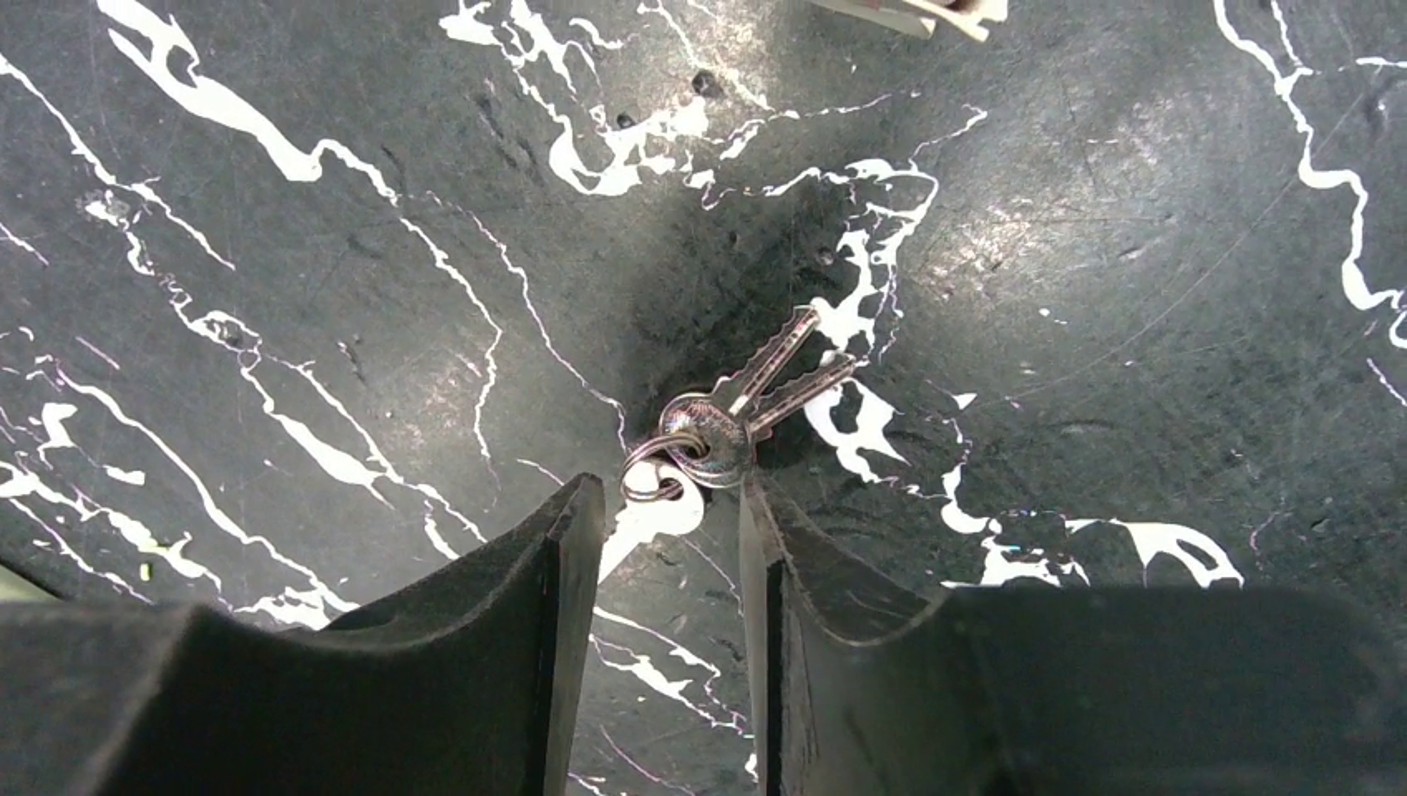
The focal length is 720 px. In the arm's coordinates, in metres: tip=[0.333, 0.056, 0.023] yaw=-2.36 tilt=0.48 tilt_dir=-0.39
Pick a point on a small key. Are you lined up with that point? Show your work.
Small key: pixel (730, 415)
Spot straight below the gripper: (676, 468)
Gap right in the picture ≈ 0.012 m
Gap up in the picture ≈ 0.013 m
Picture right, in the arm's axes = (cos(yaw), sin(yaw)) = (cos(-2.36), sin(-2.36)) = (-0.710, -0.704)
Picture up, in the arm's axes = (-sin(yaw), cos(yaw)) = (0.704, -0.710)
Move = gap right · picture right + gap up · picture up = 0.012 · (-0.710, -0.704) + 0.013 · (0.704, -0.710) = (0.001, -0.018) m
Goal = tip + move = (0.333, 0.056) + (0.001, -0.018) = (0.334, 0.038) m
Length of the move = √(0.001² + (-0.018)²) = 0.018 m
Lined up (within 0.02 m)? 0.018 < 0.02, so yes
